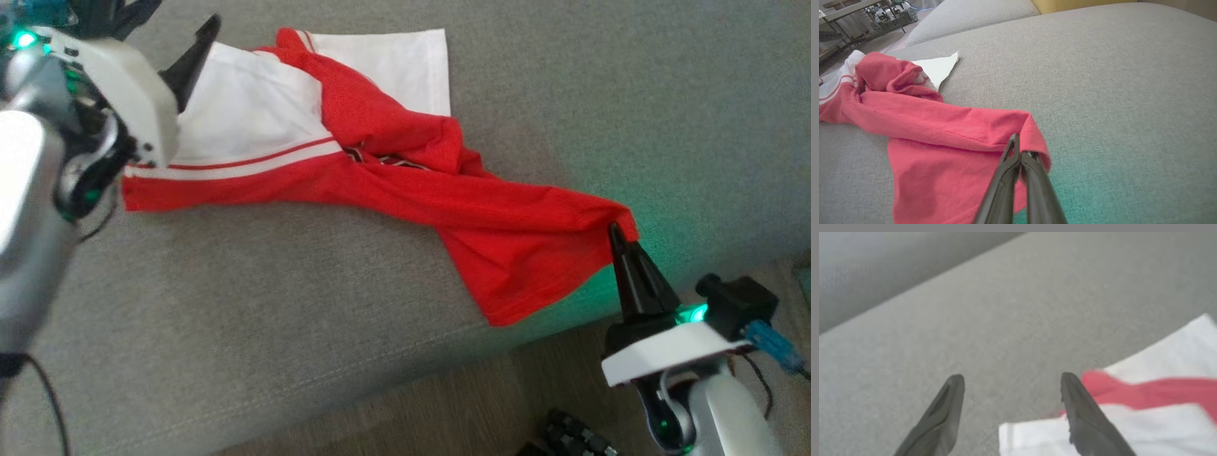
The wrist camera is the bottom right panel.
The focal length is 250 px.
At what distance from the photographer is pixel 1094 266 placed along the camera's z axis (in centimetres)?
27.2

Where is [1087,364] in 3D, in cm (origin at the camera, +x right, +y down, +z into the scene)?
(5.5, 1.6, 19.8)

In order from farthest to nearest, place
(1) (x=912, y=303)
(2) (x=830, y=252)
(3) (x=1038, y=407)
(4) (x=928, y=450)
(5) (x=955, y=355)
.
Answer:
(2) (x=830, y=252) > (1) (x=912, y=303) > (5) (x=955, y=355) > (3) (x=1038, y=407) > (4) (x=928, y=450)

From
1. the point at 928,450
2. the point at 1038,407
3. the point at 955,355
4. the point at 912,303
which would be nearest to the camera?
the point at 928,450

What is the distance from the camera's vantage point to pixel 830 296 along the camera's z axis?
33.7cm

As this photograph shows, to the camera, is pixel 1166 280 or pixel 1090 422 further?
pixel 1166 280

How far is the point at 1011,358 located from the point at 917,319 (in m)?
0.100

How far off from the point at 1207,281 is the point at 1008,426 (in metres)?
0.256

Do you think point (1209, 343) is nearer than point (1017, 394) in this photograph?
No

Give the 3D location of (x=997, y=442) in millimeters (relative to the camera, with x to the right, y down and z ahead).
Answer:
(-14, 65, 162)

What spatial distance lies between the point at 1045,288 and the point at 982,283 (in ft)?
0.218

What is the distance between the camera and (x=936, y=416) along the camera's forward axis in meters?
0.078

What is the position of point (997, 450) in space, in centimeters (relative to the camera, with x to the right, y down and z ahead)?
(-1.4, 6.9, 15.9)

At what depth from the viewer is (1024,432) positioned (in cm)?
16.6

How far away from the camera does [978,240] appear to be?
1.416ft

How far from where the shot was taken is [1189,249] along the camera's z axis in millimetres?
294

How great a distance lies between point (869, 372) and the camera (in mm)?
194

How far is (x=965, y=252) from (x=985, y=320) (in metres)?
0.248

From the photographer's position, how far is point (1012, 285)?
0.836 feet

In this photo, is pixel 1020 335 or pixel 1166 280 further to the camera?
pixel 1166 280

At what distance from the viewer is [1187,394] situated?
0.182m

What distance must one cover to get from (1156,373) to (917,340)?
0.650ft

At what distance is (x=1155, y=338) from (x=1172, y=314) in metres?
0.037
